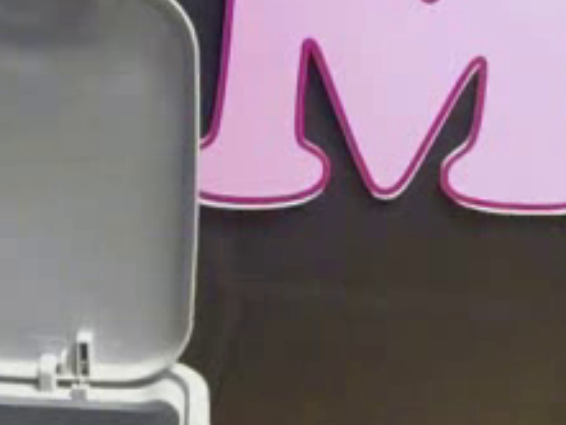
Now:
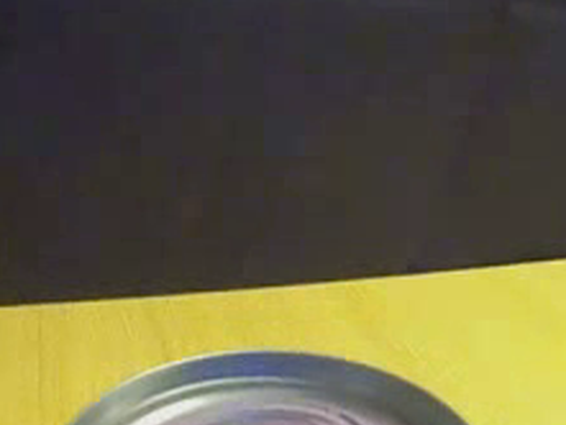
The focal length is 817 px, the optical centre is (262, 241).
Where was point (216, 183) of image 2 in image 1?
[383, 424]
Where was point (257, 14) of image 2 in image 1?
[419, 314]
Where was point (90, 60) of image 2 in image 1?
[303, 344]
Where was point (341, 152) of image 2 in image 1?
[472, 403]
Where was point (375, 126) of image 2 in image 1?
[497, 385]
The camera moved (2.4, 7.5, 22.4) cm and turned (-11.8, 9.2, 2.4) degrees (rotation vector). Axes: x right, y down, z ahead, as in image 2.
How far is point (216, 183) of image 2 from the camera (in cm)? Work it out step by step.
Same point in image 1: (383, 424)
Lens distortion: too large to triangulate
Depth ≈ 51.4 cm
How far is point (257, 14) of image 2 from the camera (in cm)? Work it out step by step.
Same point in image 1: (419, 314)
Lens distortion: too large to triangulate
Depth ≈ 45.6 cm
